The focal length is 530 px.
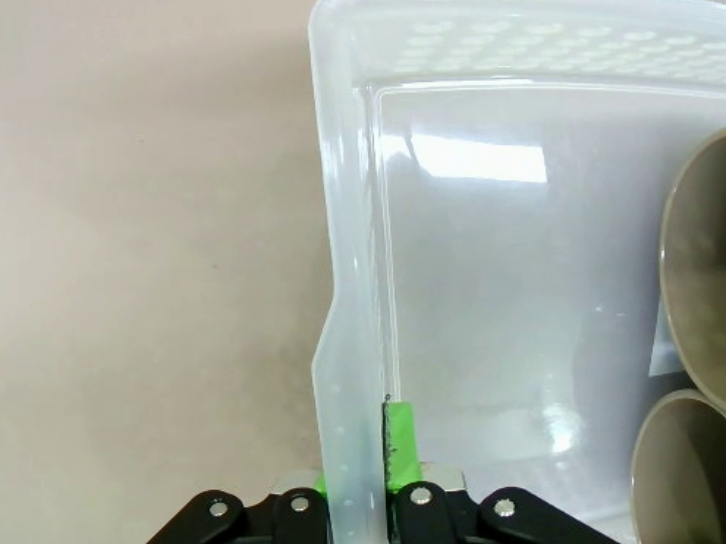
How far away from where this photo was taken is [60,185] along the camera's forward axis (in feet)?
0.599

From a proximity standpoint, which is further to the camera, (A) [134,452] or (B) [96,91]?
(A) [134,452]

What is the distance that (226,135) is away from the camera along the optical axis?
0.178m

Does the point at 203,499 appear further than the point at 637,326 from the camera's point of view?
No

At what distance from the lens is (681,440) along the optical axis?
16.8cm

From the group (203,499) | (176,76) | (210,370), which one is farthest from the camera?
(210,370)

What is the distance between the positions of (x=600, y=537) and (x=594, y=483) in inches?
5.10

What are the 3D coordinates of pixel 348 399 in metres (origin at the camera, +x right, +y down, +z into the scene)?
(-0.003, 0.027, 0.110)

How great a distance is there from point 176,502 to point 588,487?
0.603ft

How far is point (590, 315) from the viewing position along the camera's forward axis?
0.181 meters

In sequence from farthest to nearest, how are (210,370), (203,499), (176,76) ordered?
(210,370) → (176,76) → (203,499)

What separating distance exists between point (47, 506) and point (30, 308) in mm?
114

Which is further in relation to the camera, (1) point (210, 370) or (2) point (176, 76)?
(1) point (210, 370)

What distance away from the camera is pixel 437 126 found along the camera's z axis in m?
0.166

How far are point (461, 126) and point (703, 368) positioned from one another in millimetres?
114

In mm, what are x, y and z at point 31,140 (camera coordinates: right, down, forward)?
(-131, -54, 178)

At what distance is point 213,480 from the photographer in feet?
0.703

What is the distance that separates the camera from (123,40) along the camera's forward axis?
0.168 meters

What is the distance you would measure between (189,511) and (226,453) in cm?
11.8

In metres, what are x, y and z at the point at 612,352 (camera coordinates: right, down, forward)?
(0.094, 0.030, 0.184)

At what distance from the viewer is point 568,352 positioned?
18.4cm

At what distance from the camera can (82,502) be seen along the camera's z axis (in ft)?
0.731

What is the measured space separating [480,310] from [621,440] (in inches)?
3.39
